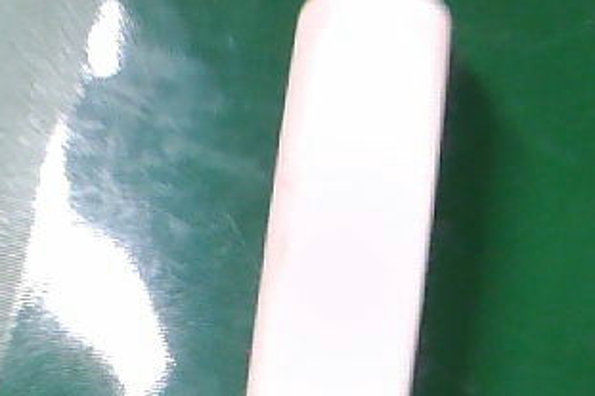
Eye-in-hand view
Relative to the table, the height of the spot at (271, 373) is 57 mm.
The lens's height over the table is 276 mm.
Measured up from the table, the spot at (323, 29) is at 57 mm.
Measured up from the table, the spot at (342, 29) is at 58 mm.
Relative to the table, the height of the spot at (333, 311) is 58 mm.
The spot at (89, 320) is 0 mm above the table.
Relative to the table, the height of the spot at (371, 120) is 58 mm.
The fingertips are 153 mm off the table.
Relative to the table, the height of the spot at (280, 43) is 0 mm.
